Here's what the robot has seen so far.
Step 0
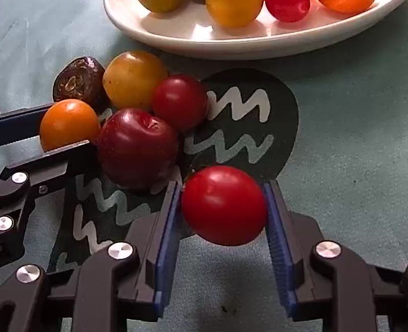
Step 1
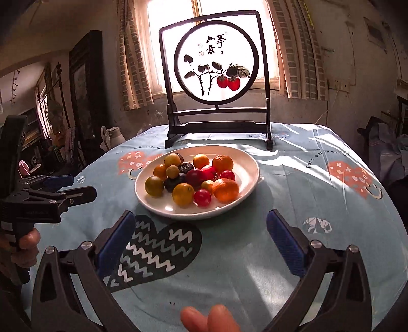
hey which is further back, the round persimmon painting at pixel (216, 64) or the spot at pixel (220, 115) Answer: the spot at pixel (220, 115)
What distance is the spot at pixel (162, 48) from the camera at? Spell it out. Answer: forty-three centimetres
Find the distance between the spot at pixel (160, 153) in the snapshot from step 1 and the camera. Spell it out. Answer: forty-eight centimetres
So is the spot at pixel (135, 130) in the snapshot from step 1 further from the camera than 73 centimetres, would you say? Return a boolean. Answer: true
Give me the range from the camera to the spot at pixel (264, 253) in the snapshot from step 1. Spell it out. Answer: seventeen centimetres
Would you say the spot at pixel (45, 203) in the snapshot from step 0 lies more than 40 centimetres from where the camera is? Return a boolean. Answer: false
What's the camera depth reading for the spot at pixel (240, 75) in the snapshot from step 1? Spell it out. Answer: forty centimetres
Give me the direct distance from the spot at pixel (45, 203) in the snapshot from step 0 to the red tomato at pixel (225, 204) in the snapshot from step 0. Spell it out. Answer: twelve centimetres
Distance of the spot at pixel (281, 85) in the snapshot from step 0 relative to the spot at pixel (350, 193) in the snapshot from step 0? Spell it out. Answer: seven centimetres
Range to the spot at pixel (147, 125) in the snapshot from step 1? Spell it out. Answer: one hundred twenty-one centimetres
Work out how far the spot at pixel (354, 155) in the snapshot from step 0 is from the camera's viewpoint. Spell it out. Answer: fourteen centimetres
